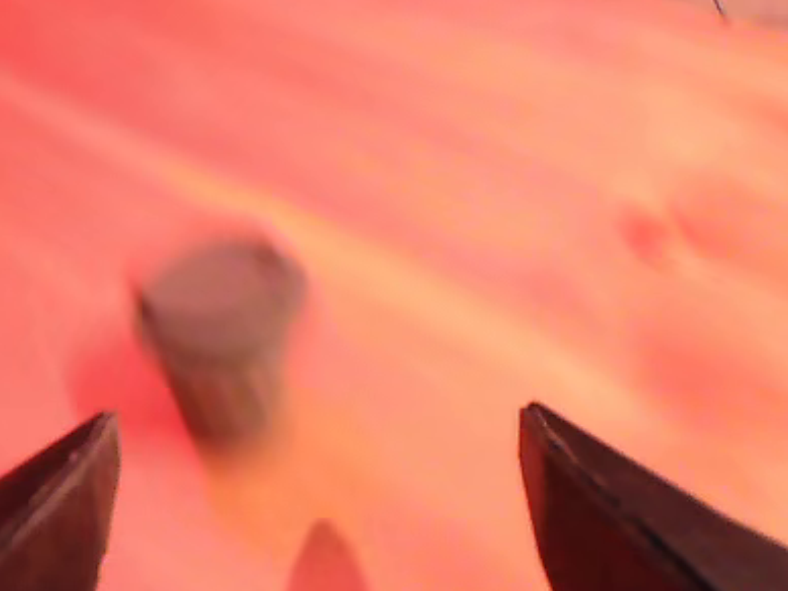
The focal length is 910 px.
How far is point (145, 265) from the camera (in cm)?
24.0
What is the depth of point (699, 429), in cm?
19.1
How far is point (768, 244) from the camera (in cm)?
23.2
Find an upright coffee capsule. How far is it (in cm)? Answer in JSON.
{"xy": [220, 334], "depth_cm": 16.7}
